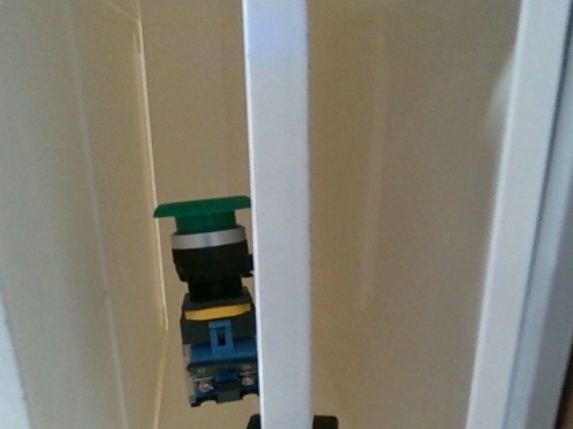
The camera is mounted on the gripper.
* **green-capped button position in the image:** 214,293
